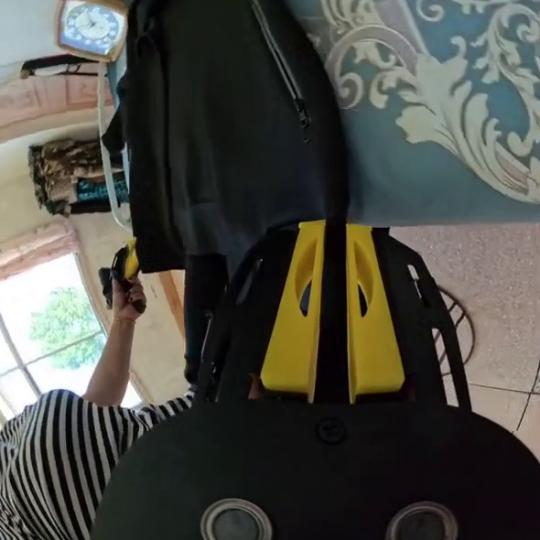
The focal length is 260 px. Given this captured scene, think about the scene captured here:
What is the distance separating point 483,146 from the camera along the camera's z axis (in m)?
0.092

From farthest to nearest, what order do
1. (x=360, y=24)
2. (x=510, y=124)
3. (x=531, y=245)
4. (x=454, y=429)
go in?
1. (x=531, y=245)
2. (x=360, y=24)
3. (x=510, y=124)
4. (x=454, y=429)

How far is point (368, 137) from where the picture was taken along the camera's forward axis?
5.83 inches

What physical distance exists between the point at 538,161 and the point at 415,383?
126mm

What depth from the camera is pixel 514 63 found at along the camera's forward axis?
0.058 metres

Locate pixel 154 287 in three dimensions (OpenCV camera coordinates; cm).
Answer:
(-140.6, 23.7, 304.5)

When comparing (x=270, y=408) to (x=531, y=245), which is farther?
(x=531, y=245)

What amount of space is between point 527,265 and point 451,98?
0.539 meters

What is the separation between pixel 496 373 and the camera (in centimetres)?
51.0

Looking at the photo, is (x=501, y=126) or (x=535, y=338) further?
(x=535, y=338)

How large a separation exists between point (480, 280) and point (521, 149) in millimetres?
558

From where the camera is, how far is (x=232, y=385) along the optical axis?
6.6 cm

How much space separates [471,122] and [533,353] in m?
0.698

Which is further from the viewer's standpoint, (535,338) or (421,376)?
(535,338)

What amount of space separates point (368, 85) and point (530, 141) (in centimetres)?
10.9

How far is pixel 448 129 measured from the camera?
103 millimetres

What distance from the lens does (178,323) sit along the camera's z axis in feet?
10.569

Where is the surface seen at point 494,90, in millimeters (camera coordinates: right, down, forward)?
(109, -90, 74)

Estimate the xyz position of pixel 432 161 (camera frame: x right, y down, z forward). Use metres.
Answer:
(0.093, -0.063, 0.120)

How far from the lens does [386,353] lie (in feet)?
0.211

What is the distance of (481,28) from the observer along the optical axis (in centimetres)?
6.2

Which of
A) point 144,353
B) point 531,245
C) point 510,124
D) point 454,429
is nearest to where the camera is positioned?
point 454,429
